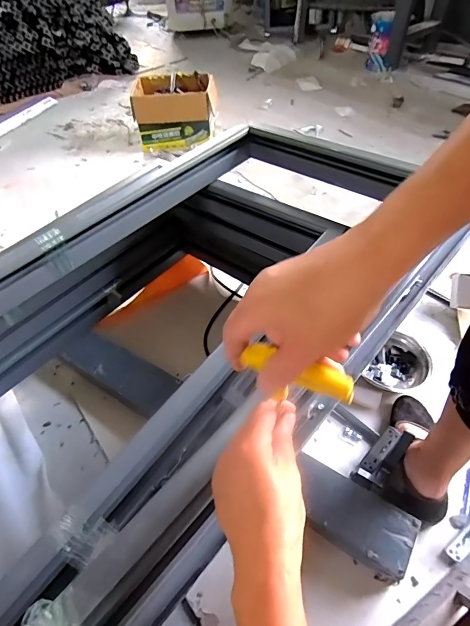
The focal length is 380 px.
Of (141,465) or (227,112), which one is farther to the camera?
(227,112)

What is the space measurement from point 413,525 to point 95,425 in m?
0.675

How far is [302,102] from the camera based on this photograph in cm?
204.7

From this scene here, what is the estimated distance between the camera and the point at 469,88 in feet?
6.735

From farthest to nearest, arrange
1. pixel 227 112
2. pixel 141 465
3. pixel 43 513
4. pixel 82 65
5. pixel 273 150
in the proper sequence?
1. pixel 82 65
2. pixel 227 112
3. pixel 273 150
4. pixel 43 513
5. pixel 141 465

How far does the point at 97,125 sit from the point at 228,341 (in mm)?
2076

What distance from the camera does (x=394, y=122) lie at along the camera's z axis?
1870mm

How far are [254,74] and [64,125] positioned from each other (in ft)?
4.038

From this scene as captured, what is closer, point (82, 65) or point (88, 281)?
point (88, 281)

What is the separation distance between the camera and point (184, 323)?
44.19 inches

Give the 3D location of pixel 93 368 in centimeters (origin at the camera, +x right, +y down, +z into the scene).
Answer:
(-33.4, 13.2, 90.6)

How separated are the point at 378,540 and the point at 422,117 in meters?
1.966

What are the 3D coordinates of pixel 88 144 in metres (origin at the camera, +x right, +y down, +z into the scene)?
(-0.707, -0.814, 1.857)

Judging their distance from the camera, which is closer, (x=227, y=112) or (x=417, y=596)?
(x=417, y=596)

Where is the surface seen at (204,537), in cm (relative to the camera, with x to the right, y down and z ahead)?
(-3.0, 21.9, 37.5)

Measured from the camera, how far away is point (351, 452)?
0.813 m

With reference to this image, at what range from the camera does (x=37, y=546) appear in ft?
1.348

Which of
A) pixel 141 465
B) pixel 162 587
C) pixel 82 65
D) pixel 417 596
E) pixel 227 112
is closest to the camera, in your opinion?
pixel 162 587

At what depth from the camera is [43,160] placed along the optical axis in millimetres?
1748

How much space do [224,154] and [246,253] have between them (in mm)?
250

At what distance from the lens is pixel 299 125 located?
1.957 meters

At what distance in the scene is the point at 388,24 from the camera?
2177 millimetres

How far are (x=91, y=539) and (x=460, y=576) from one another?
0.613 m
